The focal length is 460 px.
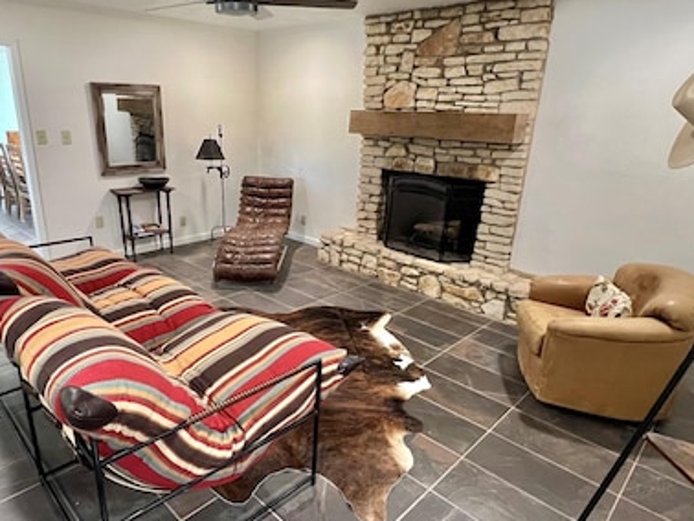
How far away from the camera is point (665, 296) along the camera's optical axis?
2.50m

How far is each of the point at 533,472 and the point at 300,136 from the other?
4267mm

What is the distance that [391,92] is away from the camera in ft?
14.5

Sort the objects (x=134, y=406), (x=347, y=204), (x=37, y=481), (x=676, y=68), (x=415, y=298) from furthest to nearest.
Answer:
(x=347, y=204)
(x=415, y=298)
(x=676, y=68)
(x=37, y=481)
(x=134, y=406)

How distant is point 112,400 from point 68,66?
407 cm

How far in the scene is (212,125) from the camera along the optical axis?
5.29 m

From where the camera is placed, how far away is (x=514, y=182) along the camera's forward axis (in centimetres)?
396

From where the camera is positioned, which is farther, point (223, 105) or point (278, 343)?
point (223, 105)

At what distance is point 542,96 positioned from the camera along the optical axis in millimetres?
3760

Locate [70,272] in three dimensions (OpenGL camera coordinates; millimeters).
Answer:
(-1710, -75, -2651)

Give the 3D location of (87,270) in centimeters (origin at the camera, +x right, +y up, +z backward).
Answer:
(-163, -6, -269)

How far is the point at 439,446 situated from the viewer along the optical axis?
2.29 meters

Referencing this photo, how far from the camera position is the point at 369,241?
15.7 ft

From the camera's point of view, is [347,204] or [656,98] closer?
[656,98]

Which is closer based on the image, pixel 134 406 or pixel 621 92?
pixel 134 406

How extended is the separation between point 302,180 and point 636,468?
4228 millimetres

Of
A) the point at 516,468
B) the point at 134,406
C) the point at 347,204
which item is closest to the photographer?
the point at 134,406

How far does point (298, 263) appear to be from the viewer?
491 centimetres

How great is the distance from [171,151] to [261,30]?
1766mm

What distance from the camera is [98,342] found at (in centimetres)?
125

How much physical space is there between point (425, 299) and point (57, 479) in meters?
3.00

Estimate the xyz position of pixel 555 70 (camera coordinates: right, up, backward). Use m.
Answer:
(1.49, 1.40, -3.67)

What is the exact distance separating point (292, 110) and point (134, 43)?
1811 mm
